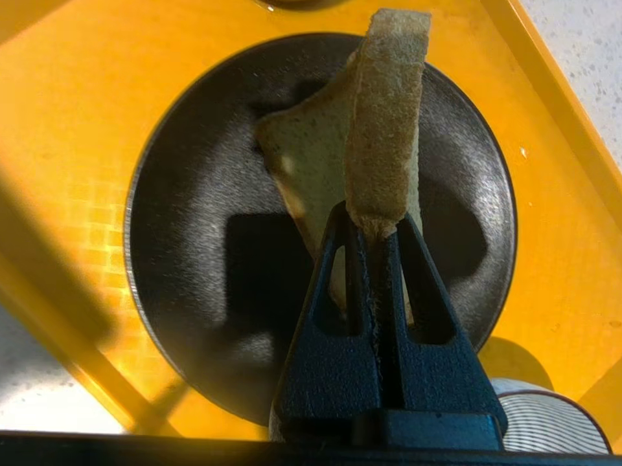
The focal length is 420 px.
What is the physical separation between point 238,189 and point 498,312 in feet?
0.493

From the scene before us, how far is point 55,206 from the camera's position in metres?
0.192

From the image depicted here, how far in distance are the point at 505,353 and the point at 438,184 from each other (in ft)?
0.380

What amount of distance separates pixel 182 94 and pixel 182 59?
0.075 feet

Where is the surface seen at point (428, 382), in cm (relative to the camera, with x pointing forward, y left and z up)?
(7.7, -2.2, -2.8)

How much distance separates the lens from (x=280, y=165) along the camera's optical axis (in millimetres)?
175

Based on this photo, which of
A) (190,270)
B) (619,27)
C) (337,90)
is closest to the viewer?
(337,90)

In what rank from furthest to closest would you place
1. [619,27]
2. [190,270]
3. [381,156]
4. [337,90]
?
[619,27] > [190,270] > [337,90] > [381,156]

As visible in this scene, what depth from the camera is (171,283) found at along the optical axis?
188 mm

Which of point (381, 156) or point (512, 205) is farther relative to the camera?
point (512, 205)

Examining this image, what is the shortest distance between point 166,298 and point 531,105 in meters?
0.217

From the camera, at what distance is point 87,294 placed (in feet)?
0.652

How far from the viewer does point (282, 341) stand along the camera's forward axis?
0.203 meters

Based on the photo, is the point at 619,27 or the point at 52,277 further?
the point at 619,27

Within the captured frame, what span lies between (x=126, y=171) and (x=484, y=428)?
0.180 meters

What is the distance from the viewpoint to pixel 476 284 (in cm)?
21.8

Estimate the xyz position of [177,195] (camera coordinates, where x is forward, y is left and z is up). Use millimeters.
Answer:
(186, 59, 16)

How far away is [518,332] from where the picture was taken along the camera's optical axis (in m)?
0.246

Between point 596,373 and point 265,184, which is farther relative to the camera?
point 596,373

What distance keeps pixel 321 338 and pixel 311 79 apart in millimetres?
140

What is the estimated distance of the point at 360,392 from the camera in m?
0.076

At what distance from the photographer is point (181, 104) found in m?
0.183

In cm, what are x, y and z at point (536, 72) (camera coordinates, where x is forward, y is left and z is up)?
(22.3, -12.3, 8.8)
